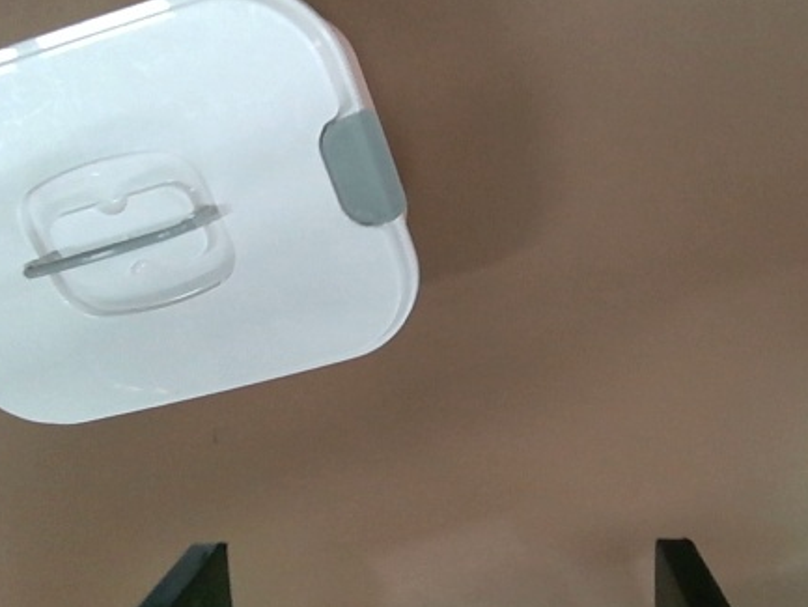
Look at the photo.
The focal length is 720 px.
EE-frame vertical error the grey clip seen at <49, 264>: 1.7 inches up
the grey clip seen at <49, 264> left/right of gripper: Left
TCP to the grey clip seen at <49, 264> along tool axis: 11.6 inches
